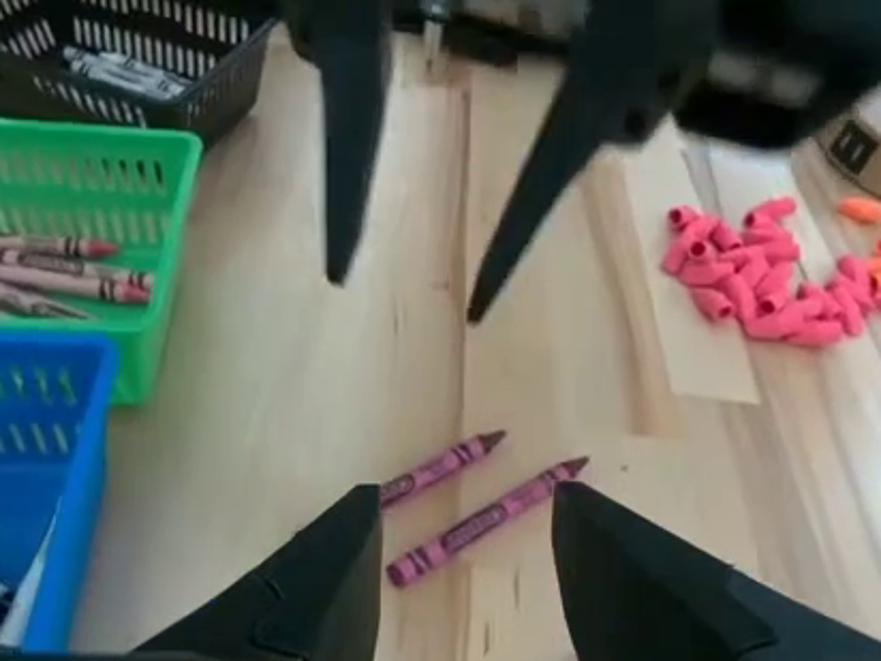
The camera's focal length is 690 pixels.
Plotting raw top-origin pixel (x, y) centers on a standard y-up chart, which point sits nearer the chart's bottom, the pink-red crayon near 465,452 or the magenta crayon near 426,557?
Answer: the pink-red crayon
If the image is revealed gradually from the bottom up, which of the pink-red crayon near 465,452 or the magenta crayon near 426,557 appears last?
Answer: the pink-red crayon
